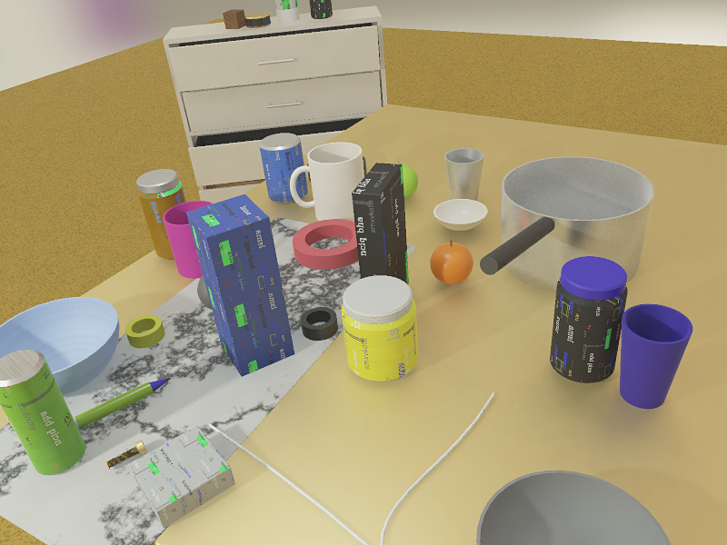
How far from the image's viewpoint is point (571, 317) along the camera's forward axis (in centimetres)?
67.9

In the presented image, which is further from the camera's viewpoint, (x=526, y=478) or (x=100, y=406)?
(x=100, y=406)

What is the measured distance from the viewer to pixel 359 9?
2.257 m

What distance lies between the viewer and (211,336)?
853 millimetres

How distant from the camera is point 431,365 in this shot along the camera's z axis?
0.770m

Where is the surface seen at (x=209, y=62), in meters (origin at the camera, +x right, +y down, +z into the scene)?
(-0.508, -0.693, 2.108)

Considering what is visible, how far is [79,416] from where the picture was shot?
725mm

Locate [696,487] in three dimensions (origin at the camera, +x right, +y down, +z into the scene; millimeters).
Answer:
(311, 201, 598)

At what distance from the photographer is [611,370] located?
716 mm

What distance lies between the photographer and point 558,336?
0.710 m

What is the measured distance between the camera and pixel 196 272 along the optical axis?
0.972 m

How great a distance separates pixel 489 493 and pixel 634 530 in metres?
0.130

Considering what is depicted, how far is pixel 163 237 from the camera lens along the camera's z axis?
39.54 inches

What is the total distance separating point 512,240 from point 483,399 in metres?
0.185

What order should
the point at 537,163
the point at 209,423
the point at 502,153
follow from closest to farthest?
the point at 209,423 → the point at 537,163 → the point at 502,153

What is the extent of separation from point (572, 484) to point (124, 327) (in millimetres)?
617

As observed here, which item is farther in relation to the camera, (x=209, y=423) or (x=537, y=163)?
(x=537, y=163)

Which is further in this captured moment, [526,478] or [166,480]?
[166,480]

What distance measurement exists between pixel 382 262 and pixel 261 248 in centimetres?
16.6

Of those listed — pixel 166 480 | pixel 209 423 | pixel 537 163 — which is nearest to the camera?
pixel 166 480

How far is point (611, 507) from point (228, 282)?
1.449 feet

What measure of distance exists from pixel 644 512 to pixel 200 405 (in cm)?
47.6

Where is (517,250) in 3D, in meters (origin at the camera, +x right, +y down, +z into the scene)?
(0.175, -0.025, 0.728)
